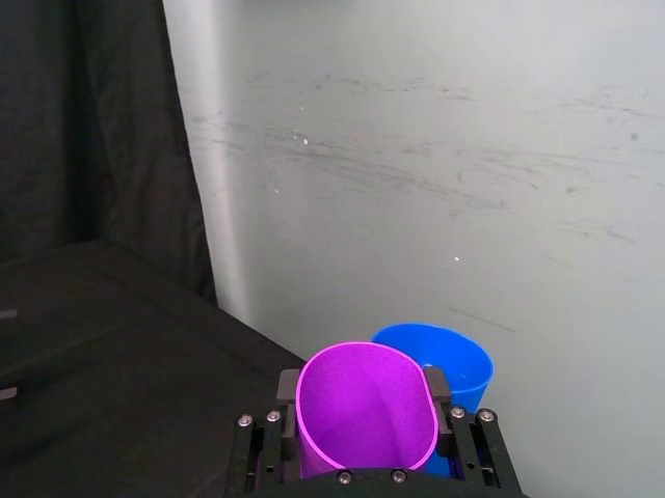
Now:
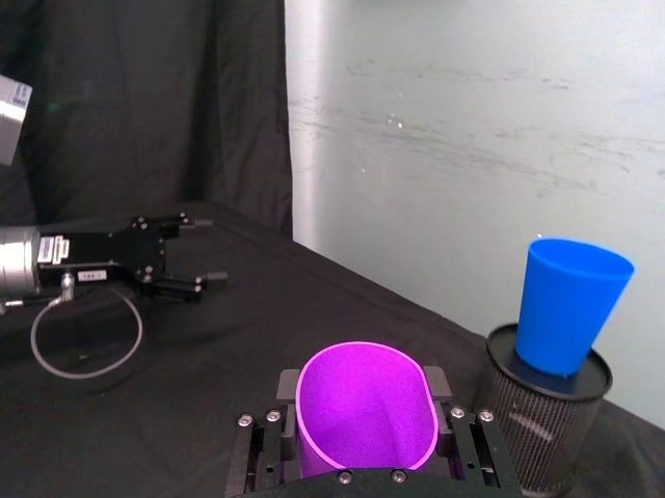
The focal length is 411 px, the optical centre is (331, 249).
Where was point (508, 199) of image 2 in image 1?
[422, 220]
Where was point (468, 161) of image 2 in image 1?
[377, 179]
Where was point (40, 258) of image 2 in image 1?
out of view
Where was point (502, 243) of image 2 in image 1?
[421, 267]
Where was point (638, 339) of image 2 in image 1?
[564, 366]
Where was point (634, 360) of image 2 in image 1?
[562, 388]
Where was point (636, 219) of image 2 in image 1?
[550, 240]
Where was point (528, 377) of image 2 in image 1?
out of view
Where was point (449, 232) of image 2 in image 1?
[368, 256]
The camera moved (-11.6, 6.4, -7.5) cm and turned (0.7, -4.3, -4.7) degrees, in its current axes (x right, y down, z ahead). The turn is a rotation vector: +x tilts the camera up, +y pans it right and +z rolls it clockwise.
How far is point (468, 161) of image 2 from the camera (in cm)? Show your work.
Match in image 1: (377, 179)
Lens distortion: small
With the camera's turn undone = (377, 179) rotated by (-0.7, 4.3, 4.7) degrees = (414, 189)
Parallax in x = 414 - 468 = -54 px
Pixels from centre = 414 - 331 = 83 px
Depth = (focal length × move right - pixels from centre × move ahead) / parallax = (411 × (-11.6) - 83 × (-7.5)) / (-54) = (-4767.6 - (-622.5)) / (-54) = -4145.1 / (-54) = 76.8 cm
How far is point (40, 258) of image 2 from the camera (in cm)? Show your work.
Match in image 1: out of view, so can't triangulate
Depth by eye ≈ 32.8 cm
